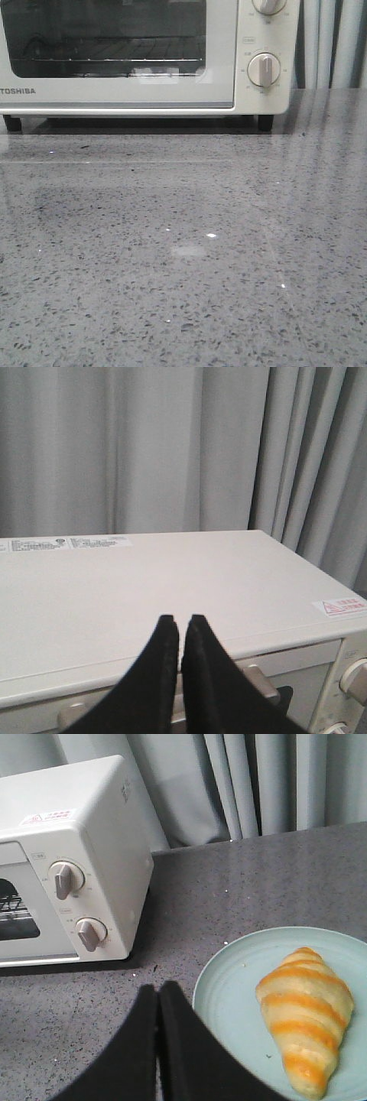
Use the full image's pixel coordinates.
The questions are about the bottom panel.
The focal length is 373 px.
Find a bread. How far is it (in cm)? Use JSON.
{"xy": [306, 1016], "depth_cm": 31.8}
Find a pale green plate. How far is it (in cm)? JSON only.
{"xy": [235, 994], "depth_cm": 40.0}
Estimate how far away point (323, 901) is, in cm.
48.9
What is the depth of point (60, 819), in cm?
36.3
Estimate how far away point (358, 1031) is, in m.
0.339
